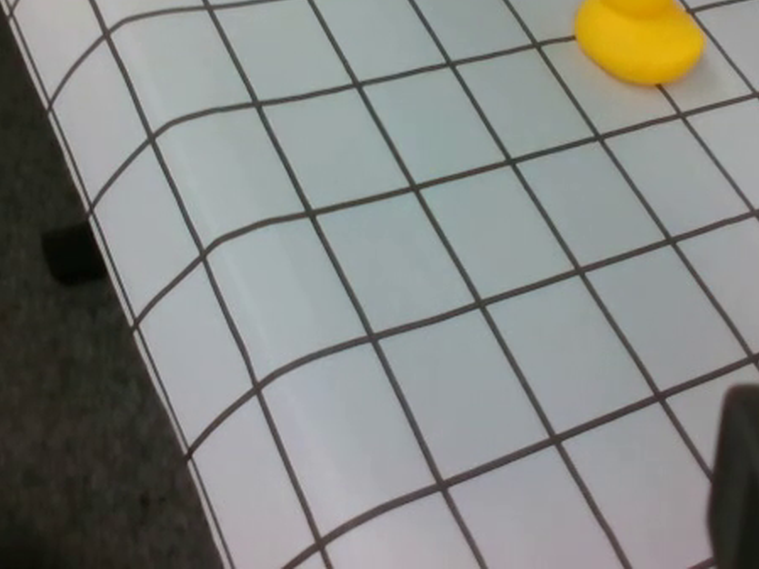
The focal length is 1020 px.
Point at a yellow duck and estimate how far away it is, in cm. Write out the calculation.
Location: (634, 32)
Endpoints: (578, 41), (675, 2)
Apparent span = sqrt((675 - 578)^2 + (41 - 2)^2) = 105 px
Physical span ≈ 3.9 cm
Distance = focal length * physical span / apparent span = 1020 * 3.9 / 105 = 37.9 cm
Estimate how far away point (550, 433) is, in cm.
30.9
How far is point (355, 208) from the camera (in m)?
0.34
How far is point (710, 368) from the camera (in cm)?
33.4
